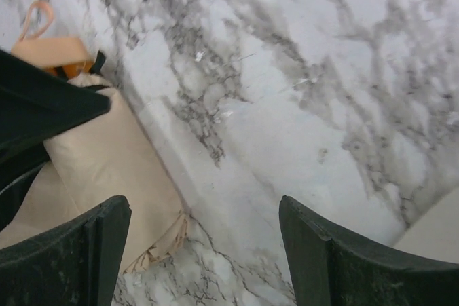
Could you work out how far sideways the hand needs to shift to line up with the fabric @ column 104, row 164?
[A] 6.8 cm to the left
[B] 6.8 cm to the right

[A] 6.8 cm to the left

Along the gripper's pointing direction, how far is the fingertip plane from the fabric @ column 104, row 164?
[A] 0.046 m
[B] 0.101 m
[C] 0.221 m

[A] 0.046 m

